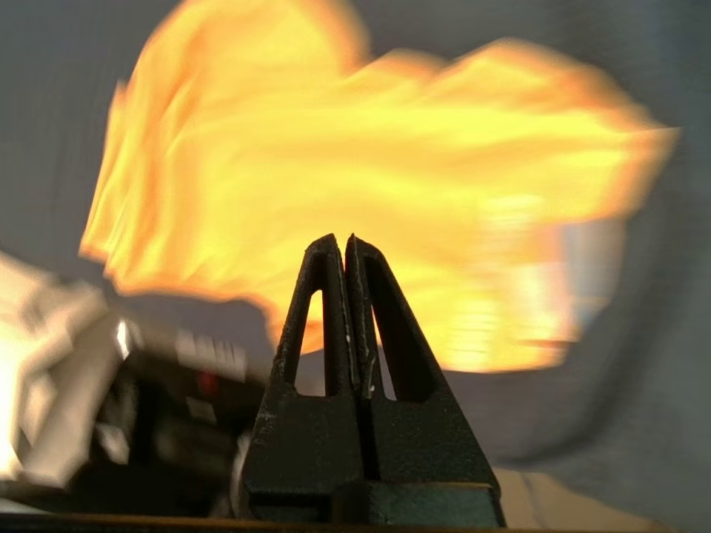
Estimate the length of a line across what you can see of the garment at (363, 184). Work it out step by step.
Physical span ≈ 31.3 cm
Edges: (108, 124), (621, 245)
Apparent span = √((621 − 108)² + (245 − 124)²) = 527 px
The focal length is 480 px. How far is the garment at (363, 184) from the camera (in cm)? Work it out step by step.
Depth = focal length × physical span / apparent span = 480 × 31.3 / 527 = 28.5 cm
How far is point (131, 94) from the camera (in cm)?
27.0
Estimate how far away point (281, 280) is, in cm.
30.0
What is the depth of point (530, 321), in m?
0.28
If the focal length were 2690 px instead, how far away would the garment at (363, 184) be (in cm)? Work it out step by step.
Depth = focal length × physical span / apparent span = 2690 × 31.3 / 527 = 159.8 cm
